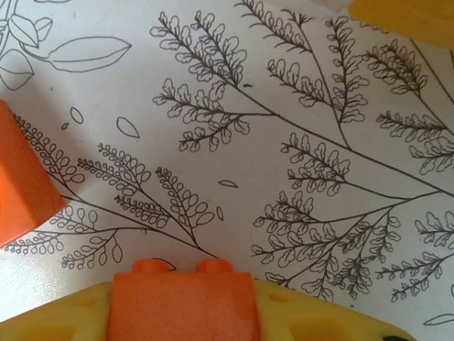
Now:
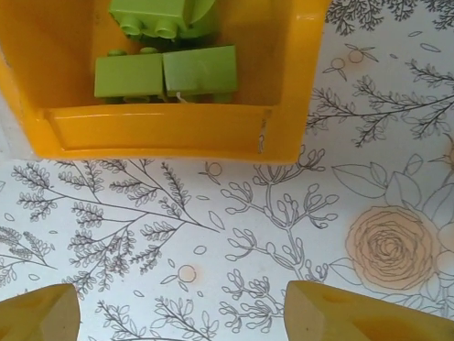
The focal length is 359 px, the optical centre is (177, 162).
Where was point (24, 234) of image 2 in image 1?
[158, 172]
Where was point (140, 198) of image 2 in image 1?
[434, 159]
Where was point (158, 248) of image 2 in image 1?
[440, 261]
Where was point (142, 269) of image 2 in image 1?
[396, 293]
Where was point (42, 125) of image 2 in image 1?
out of view
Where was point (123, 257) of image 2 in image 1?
[365, 263]
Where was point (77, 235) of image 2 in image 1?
[281, 201]
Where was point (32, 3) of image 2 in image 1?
out of view
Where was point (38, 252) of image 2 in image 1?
[185, 218]
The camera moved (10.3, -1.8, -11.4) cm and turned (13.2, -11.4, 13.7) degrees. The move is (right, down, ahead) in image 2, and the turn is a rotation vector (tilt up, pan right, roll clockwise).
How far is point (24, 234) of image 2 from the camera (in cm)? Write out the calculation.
Same point in image 1: (158, 172)
Lens distortion: small
With the camera's turn undone = (158, 172) rotated by (-13.2, 11.4, -13.7) degrees = (243, 253)
Shift in x = 243 - 24 = 219 px
Pixels from centre = 243 - 177 = 66 px
Depth = (focal length * move right - pixels from centre * move ahead) / shift = (359 * 10.3 - 66 * (-11.4)) / 219 = (3697.7 - (-752.4)) / 219 = 4450.1 / 219 = 20.3 cm
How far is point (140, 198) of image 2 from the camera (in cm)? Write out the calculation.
Same point in image 1: (434, 159)
Lens distortion: small
With the camera's turn undone = (434, 159) rotated by (-13.2, 11.4, -13.7) degrees = (564, 166)
Shift in x = 564 - 140 = 424 px
Pixels from centre = 564 - 177 = 387 px
Depth = (focal length * move right - pixels from centre * move ahead) / shift = (359 * 10.3 - 387 * (-11.4)) / 424 = (3697.7 - (-4411.8)) / 424 = 8109.5 / 424 = 19.1 cm
